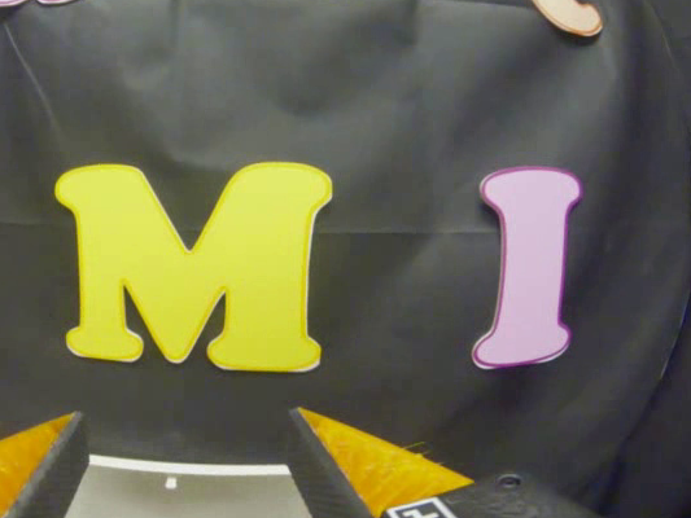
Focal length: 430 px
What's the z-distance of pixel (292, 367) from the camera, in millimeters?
511 millimeters.
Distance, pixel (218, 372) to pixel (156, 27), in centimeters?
53.0 centimeters.
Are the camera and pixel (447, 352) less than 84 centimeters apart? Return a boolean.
True
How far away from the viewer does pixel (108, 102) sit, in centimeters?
43.0 centimeters.
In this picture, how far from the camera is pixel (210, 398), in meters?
0.498 meters.
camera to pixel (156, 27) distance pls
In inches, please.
17.1 inches.
